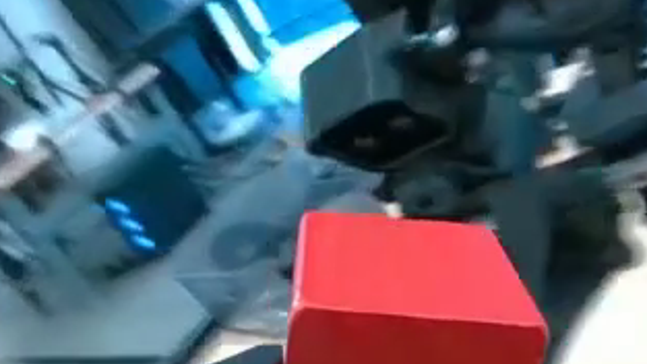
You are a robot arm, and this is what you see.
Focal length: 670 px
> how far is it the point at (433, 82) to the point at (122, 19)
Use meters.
4.65 metres
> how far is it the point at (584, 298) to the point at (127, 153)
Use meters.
3.78 metres
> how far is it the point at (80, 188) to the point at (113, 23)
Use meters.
1.34 metres
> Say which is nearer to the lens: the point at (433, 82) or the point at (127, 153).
The point at (433, 82)
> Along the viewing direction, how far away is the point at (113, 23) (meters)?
4.54 metres
